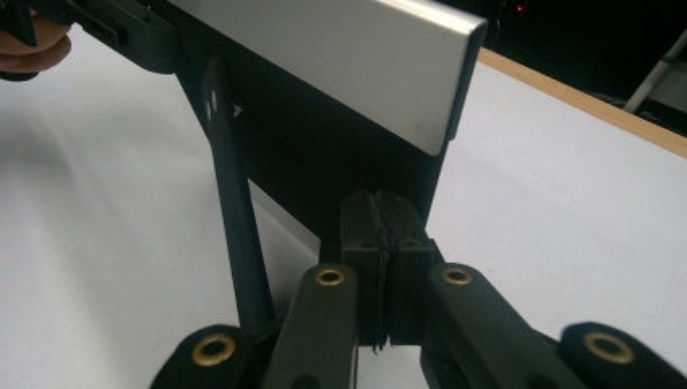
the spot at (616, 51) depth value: 137.6 cm
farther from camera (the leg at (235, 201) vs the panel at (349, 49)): the leg
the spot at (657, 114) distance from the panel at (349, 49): 176.9 cm
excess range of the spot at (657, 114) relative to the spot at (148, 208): 112.7 cm
